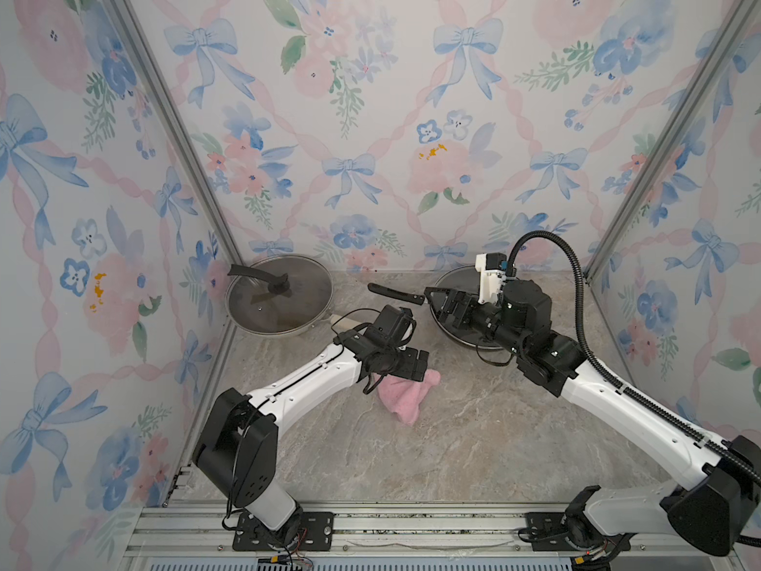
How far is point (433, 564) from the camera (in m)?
0.72
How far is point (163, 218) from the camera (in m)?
0.86
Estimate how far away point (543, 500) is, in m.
0.80
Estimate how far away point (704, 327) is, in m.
0.80
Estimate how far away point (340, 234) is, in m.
1.16
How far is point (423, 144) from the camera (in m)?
0.94
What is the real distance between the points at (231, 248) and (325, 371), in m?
0.80
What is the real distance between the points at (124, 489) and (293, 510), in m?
0.38
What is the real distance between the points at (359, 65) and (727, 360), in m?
1.00
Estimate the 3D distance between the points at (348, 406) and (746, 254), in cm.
91.8
